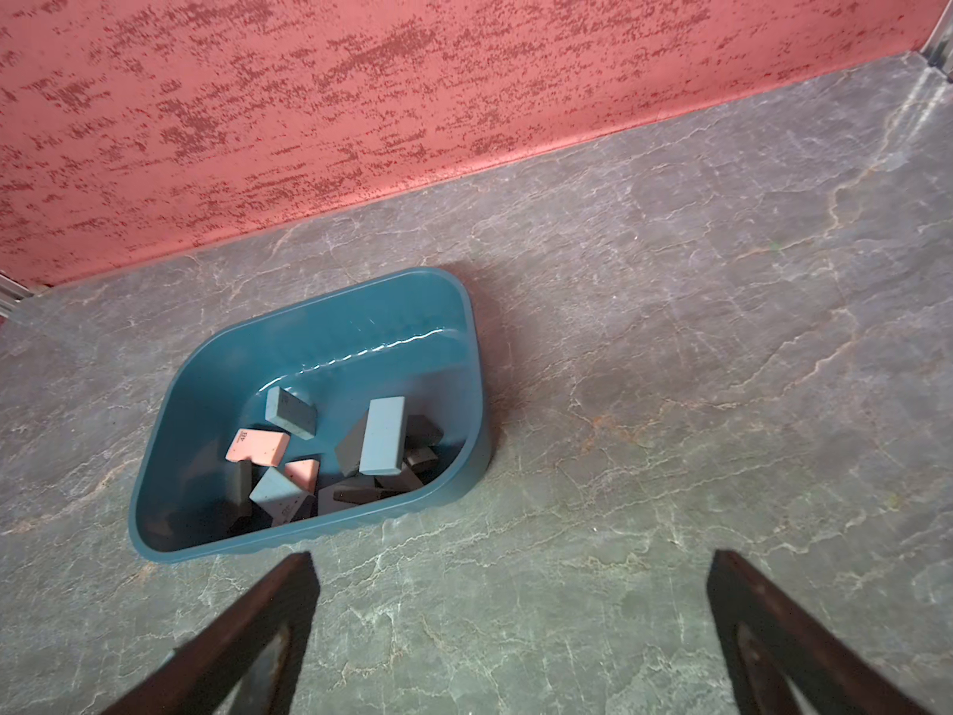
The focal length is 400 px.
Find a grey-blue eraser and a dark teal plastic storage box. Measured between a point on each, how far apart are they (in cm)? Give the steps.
Grey-blue eraser: at (380, 460), depth ≈ 24.6 cm
Dark teal plastic storage box: at (384, 338), depth ≈ 35.1 cm
Gap across the image ≈ 7.9 cm
Depth gap = 35.1 − 24.6 = 10.5 cm
Total distance = √(gap across the image² + depth gap²) = √(7.9² + 10.5²) = 13.1 cm
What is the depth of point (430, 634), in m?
0.245
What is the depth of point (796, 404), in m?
0.259
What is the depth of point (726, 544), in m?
0.231
